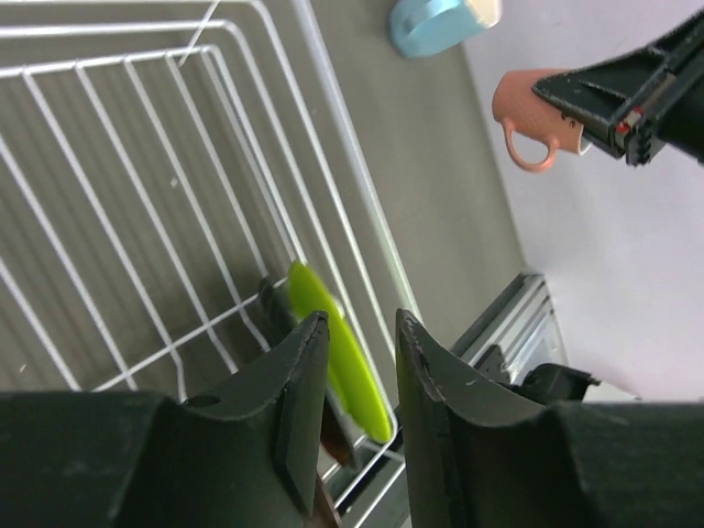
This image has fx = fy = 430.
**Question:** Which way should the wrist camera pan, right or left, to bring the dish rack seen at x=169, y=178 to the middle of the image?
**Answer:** Left.

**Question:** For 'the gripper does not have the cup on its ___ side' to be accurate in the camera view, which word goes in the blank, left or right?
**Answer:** Left.

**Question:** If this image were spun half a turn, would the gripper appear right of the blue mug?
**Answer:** Yes.

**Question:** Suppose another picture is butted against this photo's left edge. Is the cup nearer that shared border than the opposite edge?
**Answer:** No.

